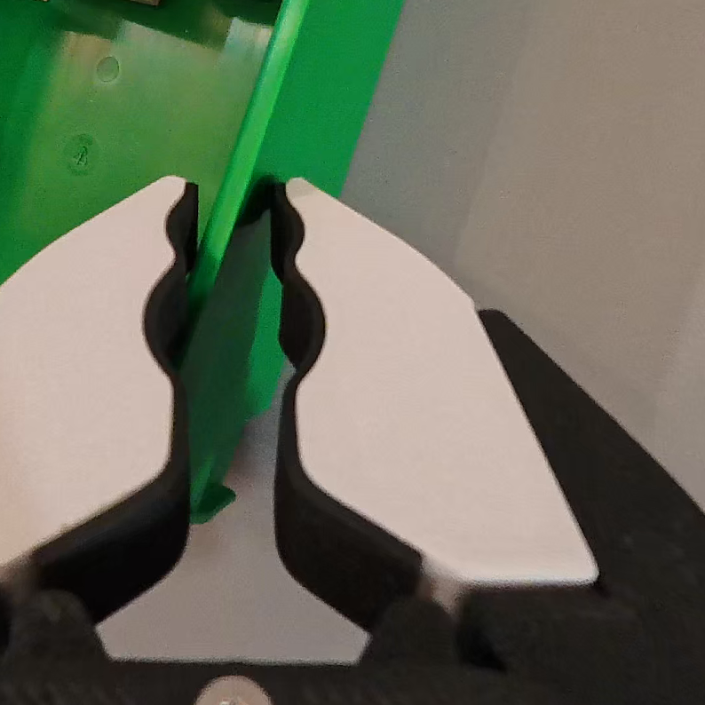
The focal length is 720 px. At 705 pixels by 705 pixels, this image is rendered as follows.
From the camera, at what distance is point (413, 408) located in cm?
8.6

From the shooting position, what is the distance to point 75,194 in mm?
218

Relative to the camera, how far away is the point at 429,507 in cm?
7.6

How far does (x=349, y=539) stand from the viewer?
7.4 cm

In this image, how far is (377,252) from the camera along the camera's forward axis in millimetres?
108

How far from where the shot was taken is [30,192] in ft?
0.725

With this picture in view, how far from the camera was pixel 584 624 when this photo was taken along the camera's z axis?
70 mm

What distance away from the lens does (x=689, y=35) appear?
0.191 meters
